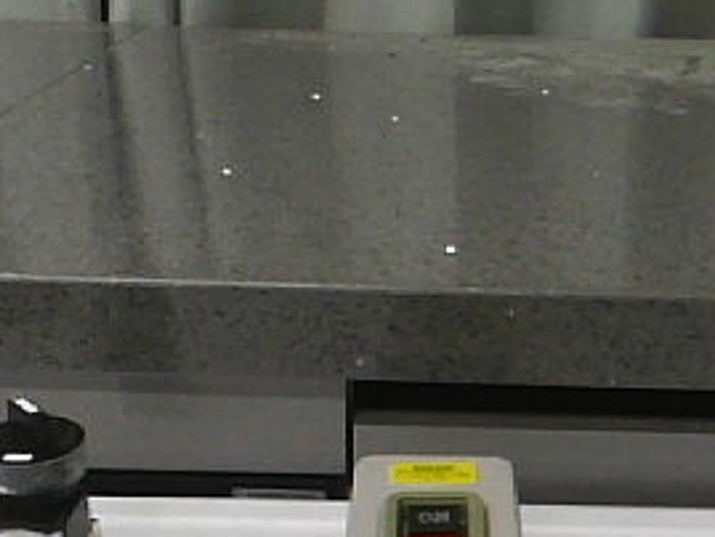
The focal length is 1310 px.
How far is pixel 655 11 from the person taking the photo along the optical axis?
3.674 ft

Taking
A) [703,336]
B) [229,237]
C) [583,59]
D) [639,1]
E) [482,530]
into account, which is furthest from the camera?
[639,1]

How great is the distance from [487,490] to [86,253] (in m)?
0.199

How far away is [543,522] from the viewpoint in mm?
517

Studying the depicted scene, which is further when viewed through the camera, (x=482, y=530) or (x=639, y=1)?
(x=639, y=1)

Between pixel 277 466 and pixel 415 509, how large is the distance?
0.429 feet

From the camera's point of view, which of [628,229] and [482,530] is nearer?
[482,530]

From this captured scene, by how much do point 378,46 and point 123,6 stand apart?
228mm

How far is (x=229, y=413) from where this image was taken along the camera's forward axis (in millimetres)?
533

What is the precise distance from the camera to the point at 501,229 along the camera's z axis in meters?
0.572

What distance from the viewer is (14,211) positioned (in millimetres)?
597

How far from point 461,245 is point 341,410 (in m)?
0.086

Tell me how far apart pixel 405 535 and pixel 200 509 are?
0.146m

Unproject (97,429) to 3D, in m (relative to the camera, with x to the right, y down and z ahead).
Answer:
(-0.106, 0.066, 0.540)

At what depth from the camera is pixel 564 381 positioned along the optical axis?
504mm

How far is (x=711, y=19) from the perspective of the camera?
1.132 meters

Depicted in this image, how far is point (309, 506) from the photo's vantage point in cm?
53.1

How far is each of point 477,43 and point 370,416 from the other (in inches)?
23.02

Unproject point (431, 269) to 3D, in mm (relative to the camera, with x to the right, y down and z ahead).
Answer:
(30, 1, 520)

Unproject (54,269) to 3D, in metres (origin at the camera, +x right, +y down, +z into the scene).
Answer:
(-0.116, 0.001, 0.519)

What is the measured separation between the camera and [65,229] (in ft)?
1.870

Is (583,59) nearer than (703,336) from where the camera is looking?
No

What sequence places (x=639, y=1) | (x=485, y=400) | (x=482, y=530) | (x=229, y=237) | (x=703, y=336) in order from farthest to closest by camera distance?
1. (x=639, y=1)
2. (x=229, y=237)
3. (x=485, y=400)
4. (x=703, y=336)
5. (x=482, y=530)
